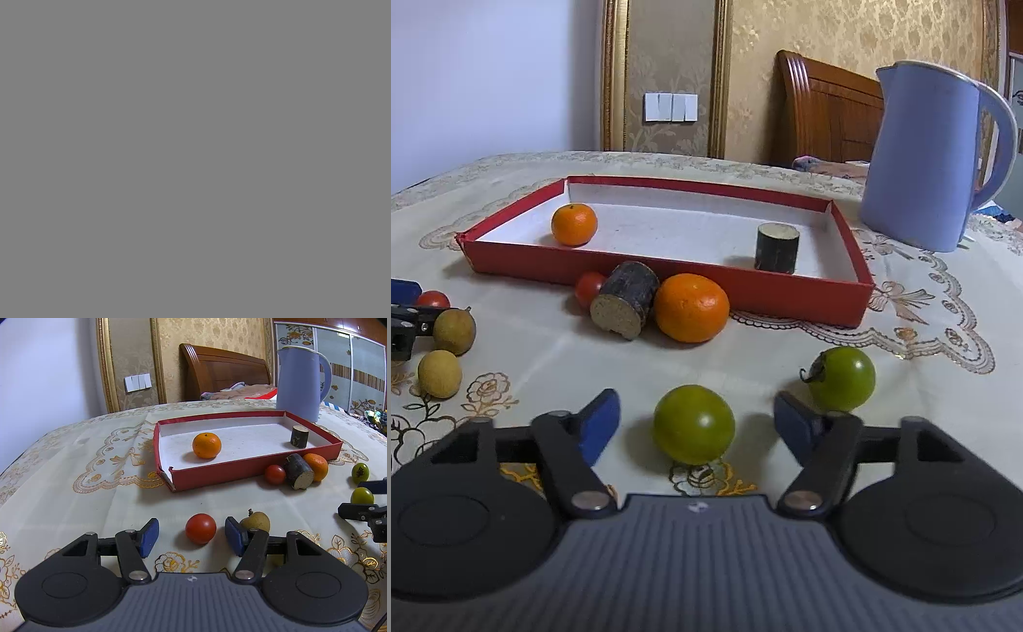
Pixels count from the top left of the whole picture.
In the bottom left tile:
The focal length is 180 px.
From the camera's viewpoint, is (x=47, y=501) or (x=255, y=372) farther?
(x=255, y=372)

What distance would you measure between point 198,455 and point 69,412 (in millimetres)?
849

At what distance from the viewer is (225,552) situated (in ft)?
0.466

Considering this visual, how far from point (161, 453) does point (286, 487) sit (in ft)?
0.636

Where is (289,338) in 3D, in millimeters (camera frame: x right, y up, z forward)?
(1886, 2718, 2304)

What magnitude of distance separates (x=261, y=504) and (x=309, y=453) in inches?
4.51

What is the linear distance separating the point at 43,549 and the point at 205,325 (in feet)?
5.805

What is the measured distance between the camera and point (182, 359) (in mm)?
1127

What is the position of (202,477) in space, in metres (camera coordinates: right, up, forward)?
(0.012, 0.001, 0.204)

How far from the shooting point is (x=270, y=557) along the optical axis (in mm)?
125

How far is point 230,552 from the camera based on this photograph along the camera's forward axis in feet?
0.465

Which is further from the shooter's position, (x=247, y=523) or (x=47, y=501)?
(x=47, y=501)

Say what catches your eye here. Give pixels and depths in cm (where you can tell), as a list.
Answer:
- red box [242, 473]: 21.5 cm
- brownish longan [256, 523]
- tablecloth [72, 463]: 30.3 cm
- small red tomato [275, 474]: 20.5 cm

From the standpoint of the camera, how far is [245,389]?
1377 mm

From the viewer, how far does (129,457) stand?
284mm

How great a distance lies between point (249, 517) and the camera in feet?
0.478

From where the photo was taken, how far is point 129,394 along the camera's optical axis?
0.894 metres

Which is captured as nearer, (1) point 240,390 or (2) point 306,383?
(2) point 306,383
